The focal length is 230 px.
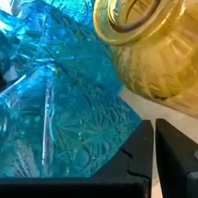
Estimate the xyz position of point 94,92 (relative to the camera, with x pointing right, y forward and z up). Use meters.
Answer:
(-0.002, 0.133, 0.004)

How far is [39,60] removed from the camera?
154 mm

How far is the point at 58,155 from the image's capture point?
0.110m

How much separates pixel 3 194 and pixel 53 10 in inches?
5.72

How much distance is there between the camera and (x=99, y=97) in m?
0.135

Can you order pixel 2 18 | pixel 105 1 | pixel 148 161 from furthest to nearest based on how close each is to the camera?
pixel 2 18 → pixel 105 1 → pixel 148 161

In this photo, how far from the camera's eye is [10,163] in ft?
0.356

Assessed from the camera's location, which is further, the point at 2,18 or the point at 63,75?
the point at 2,18

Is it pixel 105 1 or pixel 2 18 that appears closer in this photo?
pixel 105 1

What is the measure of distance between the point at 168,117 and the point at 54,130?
89 mm

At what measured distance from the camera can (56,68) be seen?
0.121 m

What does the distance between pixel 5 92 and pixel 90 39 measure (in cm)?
8.5

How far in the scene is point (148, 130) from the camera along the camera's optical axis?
9.0 cm

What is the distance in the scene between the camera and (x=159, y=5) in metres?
0.073

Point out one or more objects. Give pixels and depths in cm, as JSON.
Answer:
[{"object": "teal vase", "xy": [64, 118], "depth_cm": 11.6}, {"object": "yellow vase", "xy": [189, 41], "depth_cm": 7.6}]

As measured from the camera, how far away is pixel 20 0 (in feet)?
0.626

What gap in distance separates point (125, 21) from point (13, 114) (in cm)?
6.5

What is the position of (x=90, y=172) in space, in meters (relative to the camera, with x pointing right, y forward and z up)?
(-0.004, 0.120, -0.038)
